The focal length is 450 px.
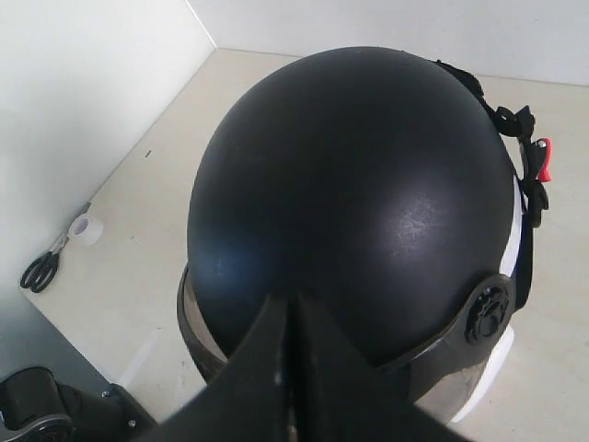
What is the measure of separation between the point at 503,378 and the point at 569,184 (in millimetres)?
265

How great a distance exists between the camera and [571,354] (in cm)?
48.4

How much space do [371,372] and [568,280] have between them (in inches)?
21.35

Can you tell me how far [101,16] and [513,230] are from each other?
907 mm

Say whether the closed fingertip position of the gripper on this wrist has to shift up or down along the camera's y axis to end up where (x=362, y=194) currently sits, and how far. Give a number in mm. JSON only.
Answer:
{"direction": "up", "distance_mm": 34}

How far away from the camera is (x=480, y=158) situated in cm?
25.2

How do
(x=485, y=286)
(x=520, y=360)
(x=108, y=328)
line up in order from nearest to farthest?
1. (x=485, y=286)
2. (x=520, y=360)
3. (x=108, y=328)

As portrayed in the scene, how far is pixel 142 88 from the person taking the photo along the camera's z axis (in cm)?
103.0

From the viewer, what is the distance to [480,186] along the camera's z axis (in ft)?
0.813

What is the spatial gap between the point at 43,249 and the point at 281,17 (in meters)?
0.687

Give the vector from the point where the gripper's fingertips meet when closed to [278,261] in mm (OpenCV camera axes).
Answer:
(-7, -1, 110)

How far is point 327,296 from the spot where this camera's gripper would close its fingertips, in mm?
107

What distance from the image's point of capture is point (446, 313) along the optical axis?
24.0 cm

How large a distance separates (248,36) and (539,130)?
0.664 metres

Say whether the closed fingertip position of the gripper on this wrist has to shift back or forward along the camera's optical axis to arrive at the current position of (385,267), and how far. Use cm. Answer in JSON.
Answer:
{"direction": "forward", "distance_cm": 10.5}

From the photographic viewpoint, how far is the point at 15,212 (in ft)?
2.928

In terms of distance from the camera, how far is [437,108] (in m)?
0.246

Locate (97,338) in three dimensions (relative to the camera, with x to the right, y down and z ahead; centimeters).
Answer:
(-33.1, 23.4, 77.1)

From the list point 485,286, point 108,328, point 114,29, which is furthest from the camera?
point 114,29

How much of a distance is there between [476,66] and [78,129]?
0.769 m

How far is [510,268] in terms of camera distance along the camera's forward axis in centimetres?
26.5

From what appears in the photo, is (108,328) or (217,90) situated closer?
(108,328)

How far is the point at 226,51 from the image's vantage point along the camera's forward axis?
1.150 metres

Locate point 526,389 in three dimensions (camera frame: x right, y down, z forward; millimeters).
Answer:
(245, 200, 482)

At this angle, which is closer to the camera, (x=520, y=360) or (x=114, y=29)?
(x=520, y=360)

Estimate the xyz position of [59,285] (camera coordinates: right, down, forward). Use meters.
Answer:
(-0.456, 0.168, 0.891)

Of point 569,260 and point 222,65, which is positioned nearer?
point 569,260
